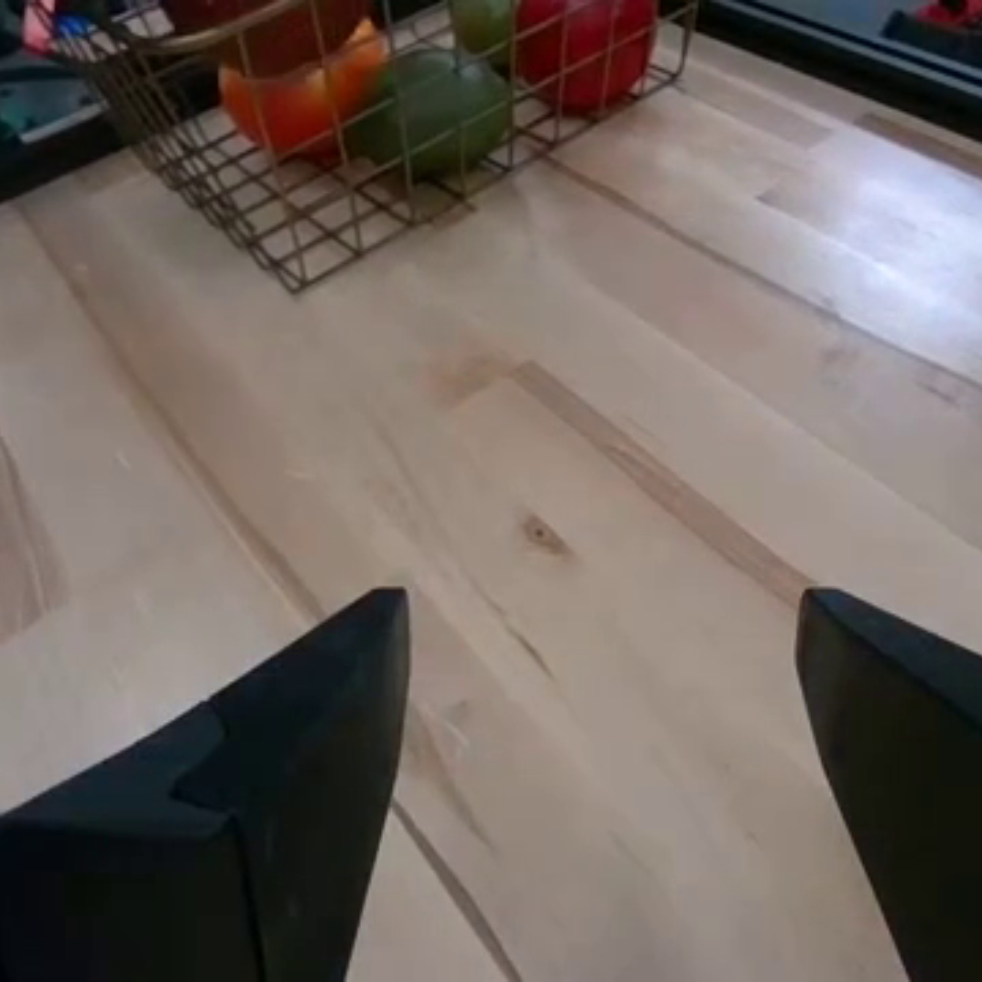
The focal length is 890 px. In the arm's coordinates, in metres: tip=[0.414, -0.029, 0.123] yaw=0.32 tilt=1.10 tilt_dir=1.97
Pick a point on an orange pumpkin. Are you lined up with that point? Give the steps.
Orange pumpkin: at (282, 110)
Where the gripper would land if lowered vertically: (677, 936)
Error right in the picture ~ -0.150 m
Error up in the picture ~ 0.353 m
Picture right, in the arm's axes = (cos(yaw), sin(yaw)) = (cos(0.32), sin(0.32)) = (0.949, 0.315)
Picture up, in the arm's axes = (-sin(yaw), cos(yaw)) = (-0.315, 0.949)
Move = error right * picture right + error up * picture up = -0.150 * (0.949, 0.315) + 0.353 * (-0.315, 0.949) = (-0.254, 0.288) m
New position = tip + move = (0.414, -0.029) + (-0.254, 0.288) = (0.160, 0.259) m
Distance to move = sqrt((-0.254)**2 + 0.288**2) = 0.384 m
Lined up (within 0.02 m)? 0.384 >= 0.02, so no
